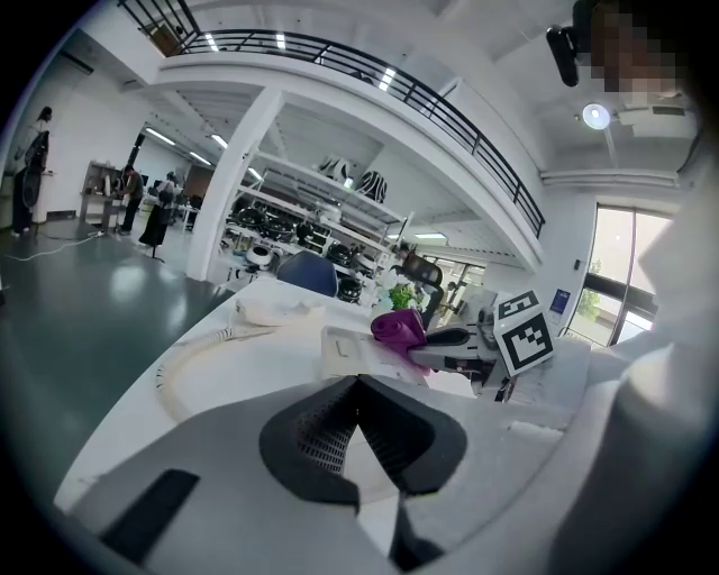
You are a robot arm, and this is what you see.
- To grasp the purple cloth, what opening width is needed? Tell me briefly.
- 6.8 cm
